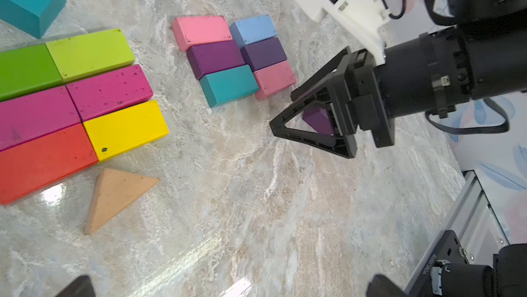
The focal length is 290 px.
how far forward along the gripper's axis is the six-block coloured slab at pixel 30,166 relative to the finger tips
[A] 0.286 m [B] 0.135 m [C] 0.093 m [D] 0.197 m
C
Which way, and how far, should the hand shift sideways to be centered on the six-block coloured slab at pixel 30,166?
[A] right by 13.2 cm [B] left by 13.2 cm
B
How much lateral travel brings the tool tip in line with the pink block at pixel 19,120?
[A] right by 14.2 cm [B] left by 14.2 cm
B
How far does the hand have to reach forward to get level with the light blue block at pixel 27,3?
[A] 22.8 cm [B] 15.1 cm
B
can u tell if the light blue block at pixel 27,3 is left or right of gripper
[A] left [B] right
A
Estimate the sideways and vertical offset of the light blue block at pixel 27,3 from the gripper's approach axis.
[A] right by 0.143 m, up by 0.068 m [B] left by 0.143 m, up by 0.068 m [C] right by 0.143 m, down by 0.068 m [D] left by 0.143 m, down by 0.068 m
B
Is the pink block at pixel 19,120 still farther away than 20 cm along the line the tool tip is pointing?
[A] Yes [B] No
B
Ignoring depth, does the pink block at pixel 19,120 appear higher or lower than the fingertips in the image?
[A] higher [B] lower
A
